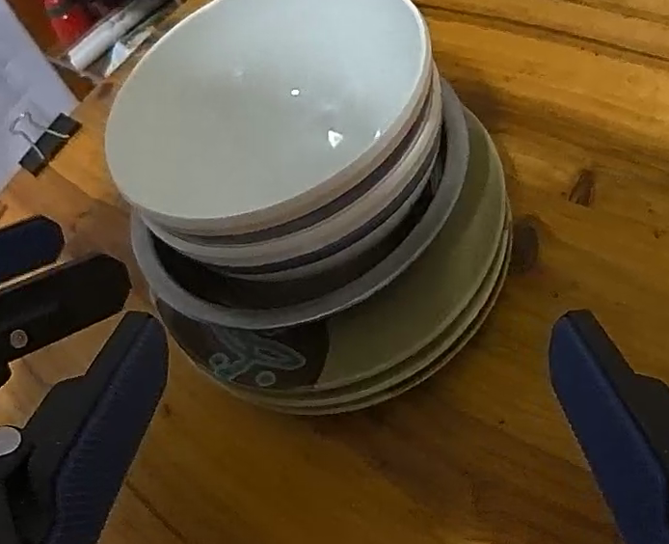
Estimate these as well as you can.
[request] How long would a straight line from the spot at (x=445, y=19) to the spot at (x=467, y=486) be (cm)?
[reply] 25.1
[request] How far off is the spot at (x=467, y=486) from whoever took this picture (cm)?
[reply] 19.3
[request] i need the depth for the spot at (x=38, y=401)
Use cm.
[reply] 26.8
